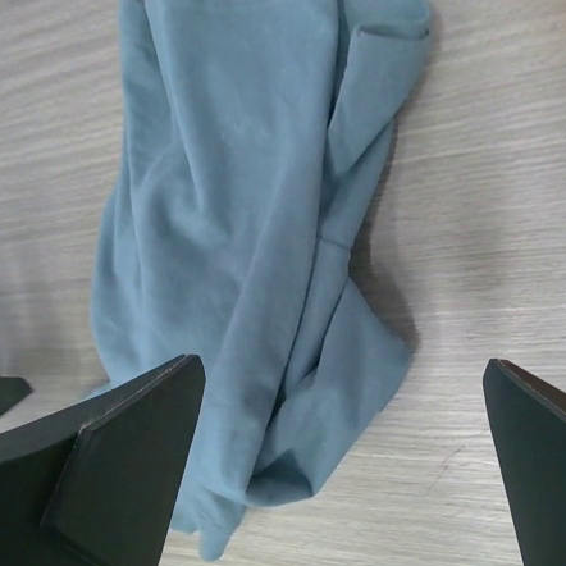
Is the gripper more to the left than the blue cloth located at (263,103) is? no
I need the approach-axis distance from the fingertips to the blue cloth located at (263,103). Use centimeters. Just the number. 16.5
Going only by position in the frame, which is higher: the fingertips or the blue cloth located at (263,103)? the blue cloth located at (263,103)
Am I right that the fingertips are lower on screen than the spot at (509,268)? yes
